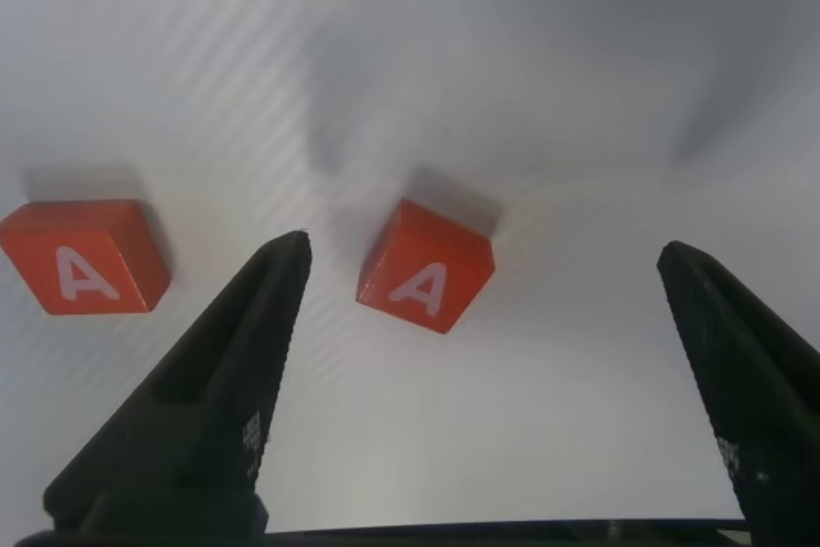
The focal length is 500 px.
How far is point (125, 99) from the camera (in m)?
0.117
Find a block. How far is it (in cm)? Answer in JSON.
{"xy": [76, 243], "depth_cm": 12.4}
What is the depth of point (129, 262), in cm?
13.0
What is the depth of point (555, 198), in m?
0.138
